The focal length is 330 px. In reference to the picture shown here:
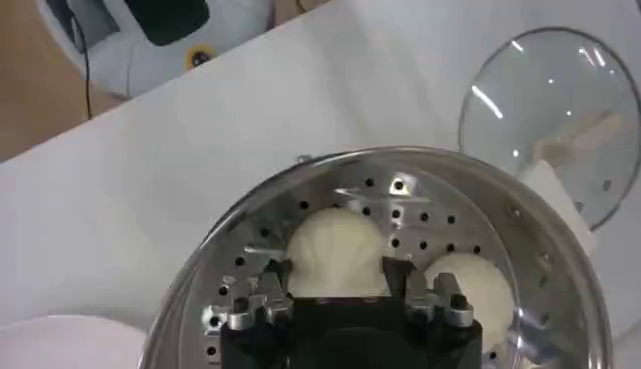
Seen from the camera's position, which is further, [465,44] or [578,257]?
[465,44]

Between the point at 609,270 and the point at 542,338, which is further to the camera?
the point at 609,270

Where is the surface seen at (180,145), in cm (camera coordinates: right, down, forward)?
(-16.4, -5.0, 37.4)

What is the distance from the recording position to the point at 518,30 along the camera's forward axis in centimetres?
44.7

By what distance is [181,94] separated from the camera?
1.228ft

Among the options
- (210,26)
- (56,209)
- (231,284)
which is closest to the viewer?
(231,284)

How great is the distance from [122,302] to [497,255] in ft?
1.286

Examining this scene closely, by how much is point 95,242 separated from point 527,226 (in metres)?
0.421

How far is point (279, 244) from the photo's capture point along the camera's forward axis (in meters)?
0.246

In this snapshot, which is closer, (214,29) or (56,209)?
(56,209)

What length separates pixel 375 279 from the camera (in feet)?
0.633

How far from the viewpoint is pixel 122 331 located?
1.137 feet

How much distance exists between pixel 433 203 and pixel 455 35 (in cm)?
28.4

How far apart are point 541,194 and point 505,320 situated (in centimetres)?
9.1

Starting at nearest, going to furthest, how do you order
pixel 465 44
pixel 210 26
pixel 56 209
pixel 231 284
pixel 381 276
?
pixel 381 276
pixel 231 284
pixel 56 209
pixel 465 44
pixel 210 26

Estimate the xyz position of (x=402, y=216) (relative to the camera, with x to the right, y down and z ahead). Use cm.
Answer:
(6.4, 2.1, 26.3)

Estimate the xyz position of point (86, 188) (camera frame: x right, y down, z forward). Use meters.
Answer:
(-0.262, -0.001, 0.358)

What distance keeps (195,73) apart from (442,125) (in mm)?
313

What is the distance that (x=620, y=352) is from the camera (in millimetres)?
467

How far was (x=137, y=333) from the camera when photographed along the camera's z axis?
0.346 metres

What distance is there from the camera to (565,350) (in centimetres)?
23.4

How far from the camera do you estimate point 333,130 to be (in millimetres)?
404

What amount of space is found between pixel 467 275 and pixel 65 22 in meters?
1.052
